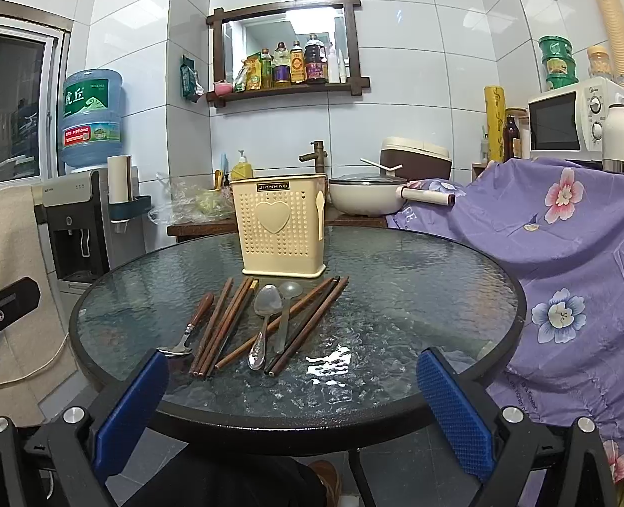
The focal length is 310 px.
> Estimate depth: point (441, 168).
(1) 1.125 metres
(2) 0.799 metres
1
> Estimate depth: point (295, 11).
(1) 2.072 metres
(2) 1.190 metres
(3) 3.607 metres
2
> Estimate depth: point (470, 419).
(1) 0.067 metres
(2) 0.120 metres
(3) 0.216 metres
1
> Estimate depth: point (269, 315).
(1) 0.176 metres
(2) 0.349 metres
2
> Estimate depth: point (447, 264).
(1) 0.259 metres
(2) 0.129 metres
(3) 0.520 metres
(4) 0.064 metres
3
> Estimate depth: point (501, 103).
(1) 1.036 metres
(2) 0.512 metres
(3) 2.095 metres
1
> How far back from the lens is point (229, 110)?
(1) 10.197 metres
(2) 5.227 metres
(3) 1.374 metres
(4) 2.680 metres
3
